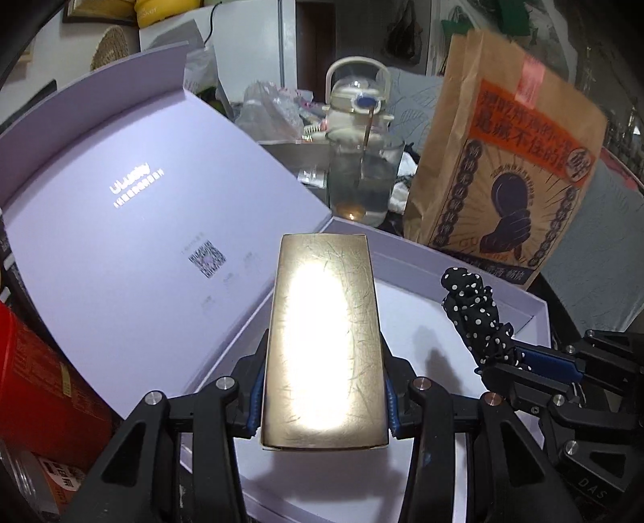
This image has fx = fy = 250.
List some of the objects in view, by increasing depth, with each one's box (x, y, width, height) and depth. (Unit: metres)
- clear plastic bag: [235, 82, 68, 60]; 0.252 m
- white kettle: [323, 56, 71, 75]; 0.267 m
- glass cup: [326, 127, 78, 100]; 0.281 m

